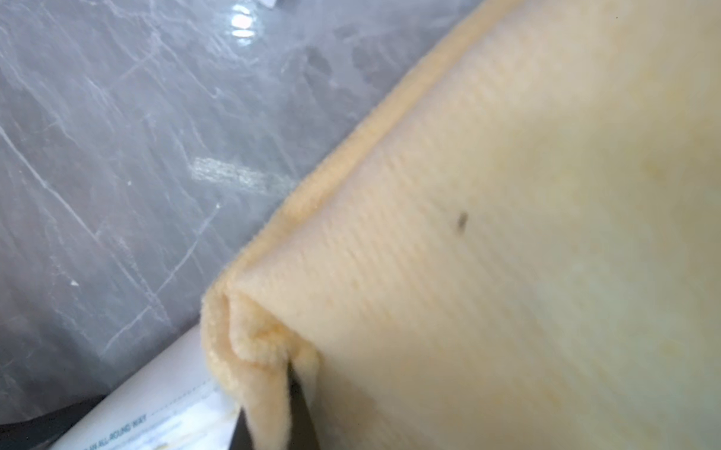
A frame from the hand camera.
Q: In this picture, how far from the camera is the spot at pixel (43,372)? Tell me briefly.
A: 145 mm from the camera.
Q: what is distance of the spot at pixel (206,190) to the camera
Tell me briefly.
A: Maybe 106 mm.
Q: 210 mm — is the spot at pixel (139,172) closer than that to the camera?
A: Yes.
